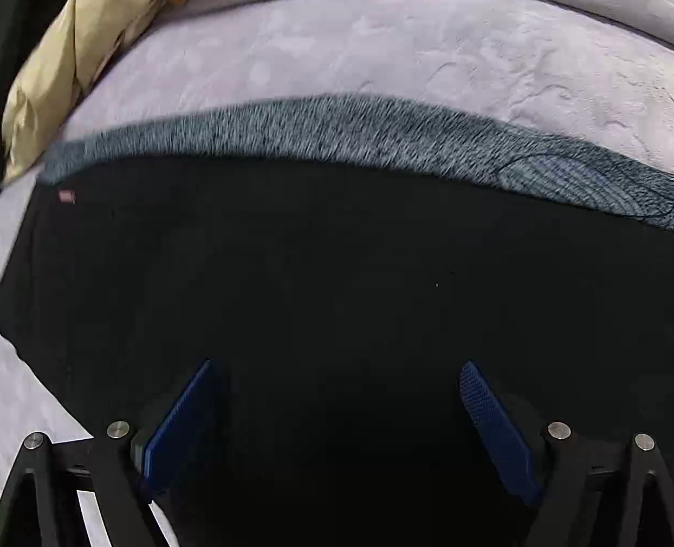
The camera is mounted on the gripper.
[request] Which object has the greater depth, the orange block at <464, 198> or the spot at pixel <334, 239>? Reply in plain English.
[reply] This image doesn't seem to have an orange block in it.
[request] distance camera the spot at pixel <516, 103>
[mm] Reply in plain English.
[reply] The estimated depth of the spot at pixel <516, 103> from the camera is 139 mm.
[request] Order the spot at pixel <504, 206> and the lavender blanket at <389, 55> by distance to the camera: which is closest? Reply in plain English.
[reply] Measured from the camera, the closer of the spot at pixel <504, 206> and the lavender blanket at <389, 55> is the spot at pixel <504, 206>.
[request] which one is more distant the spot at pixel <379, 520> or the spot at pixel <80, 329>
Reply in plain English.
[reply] Between the spot at pixel <379, 520> and the spot at pixel <80, 329>, the object deeper in the scene is the spot at pixel <80, 329>.
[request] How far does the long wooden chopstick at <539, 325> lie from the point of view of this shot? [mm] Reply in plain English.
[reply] I don't see a long wooden chopstick.
